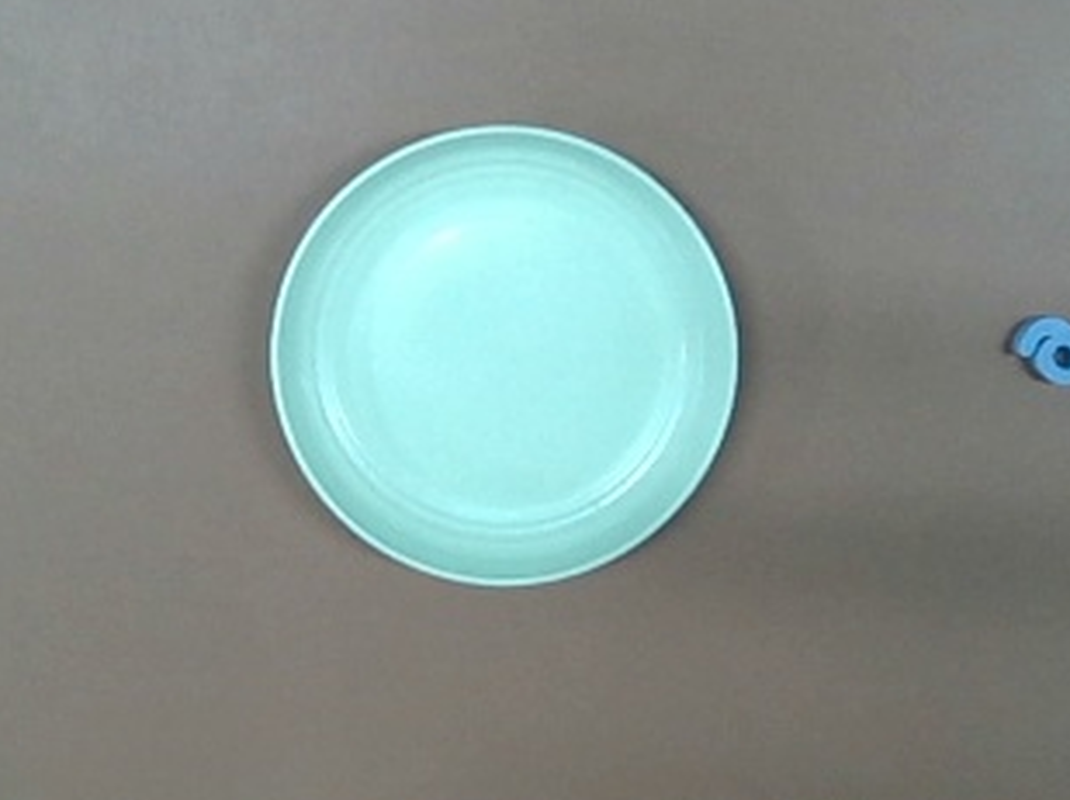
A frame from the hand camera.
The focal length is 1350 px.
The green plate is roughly two hundred one millimetres across.
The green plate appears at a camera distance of five hundred ninety-eight millimetres.
